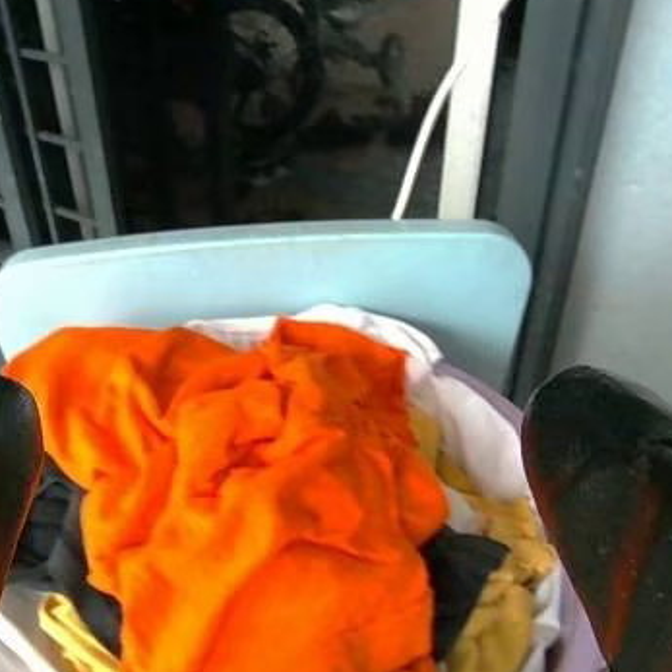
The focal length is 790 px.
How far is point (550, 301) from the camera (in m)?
0.899
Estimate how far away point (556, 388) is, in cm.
9.8
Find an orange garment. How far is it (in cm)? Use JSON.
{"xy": [262, 504], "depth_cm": 31.0}
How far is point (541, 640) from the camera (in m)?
0.370
